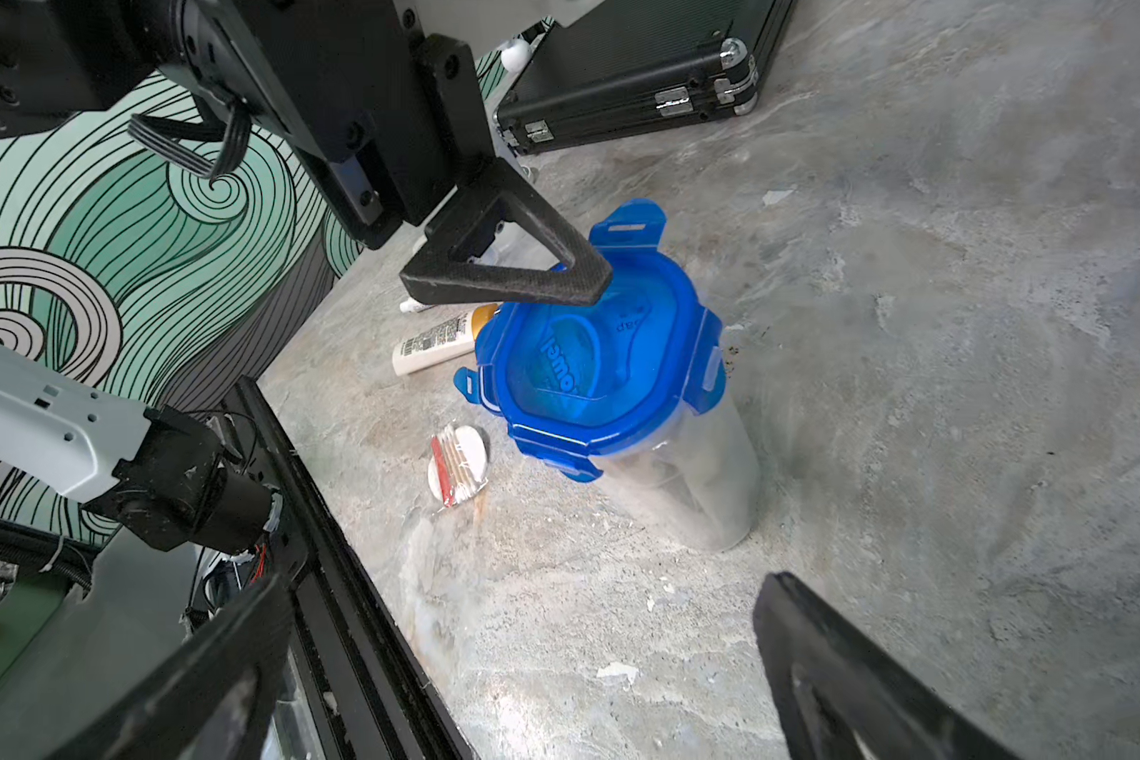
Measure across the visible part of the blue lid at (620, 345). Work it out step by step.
Physical size ≈ 8.6 cm
Endpoints: (513, 438), (691, 284)
Size in the image = sqrt((691 - 513)^2 + (438 - 284)^2) = 235 px
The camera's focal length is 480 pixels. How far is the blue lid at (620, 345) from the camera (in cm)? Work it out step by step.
Depth = focal length * physical size / size in the image = 480 * 8.6 / 235 = 17.6 cm
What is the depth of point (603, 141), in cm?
53.5
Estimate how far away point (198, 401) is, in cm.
70.7
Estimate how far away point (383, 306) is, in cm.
60.3
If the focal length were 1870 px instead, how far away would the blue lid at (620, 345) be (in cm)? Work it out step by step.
Depth = focal length * physical size / size in the image = 1870 * 8.6 / 235 = 68.4 cm
